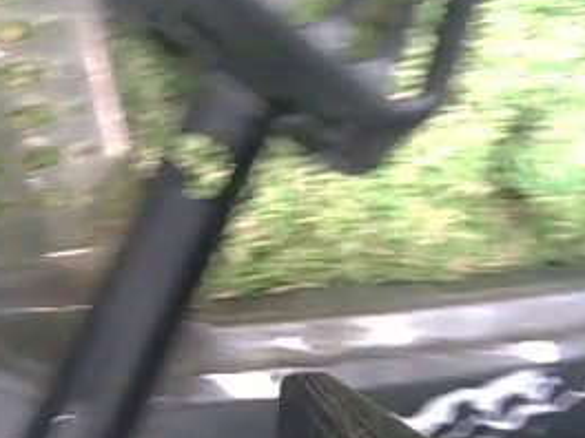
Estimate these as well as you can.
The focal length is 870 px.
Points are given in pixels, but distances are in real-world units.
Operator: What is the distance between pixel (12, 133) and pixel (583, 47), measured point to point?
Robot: 18.0 cm
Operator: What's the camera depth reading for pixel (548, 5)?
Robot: 28.5 cm
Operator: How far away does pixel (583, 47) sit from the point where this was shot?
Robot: 28.9 cm
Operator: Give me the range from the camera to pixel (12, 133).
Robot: 19.8 cm
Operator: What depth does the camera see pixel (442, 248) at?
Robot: 28.4 cm
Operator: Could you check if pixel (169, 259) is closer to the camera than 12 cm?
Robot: no
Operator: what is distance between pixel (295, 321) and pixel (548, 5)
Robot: 13.8 cm
